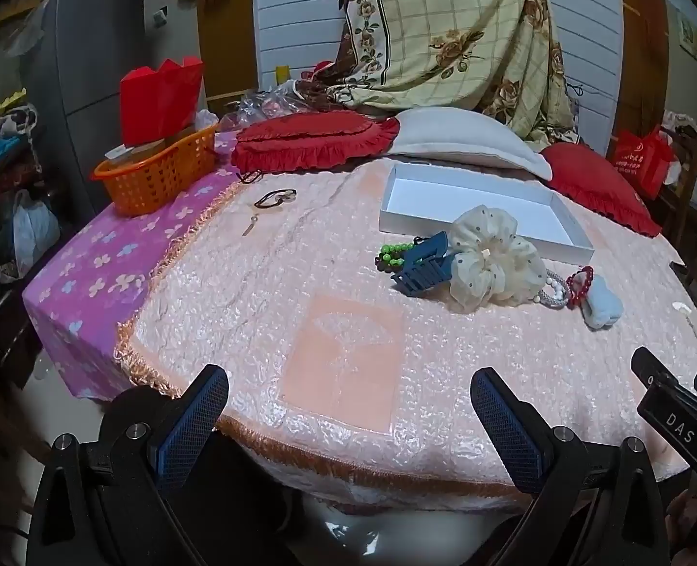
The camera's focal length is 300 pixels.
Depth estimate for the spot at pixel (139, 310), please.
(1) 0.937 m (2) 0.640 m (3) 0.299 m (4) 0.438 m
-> (3)
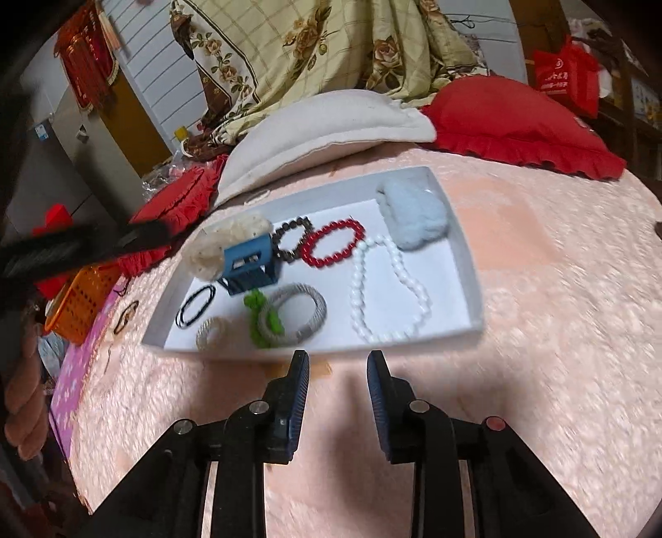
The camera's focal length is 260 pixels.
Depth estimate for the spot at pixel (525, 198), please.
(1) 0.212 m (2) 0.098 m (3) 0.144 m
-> (1)
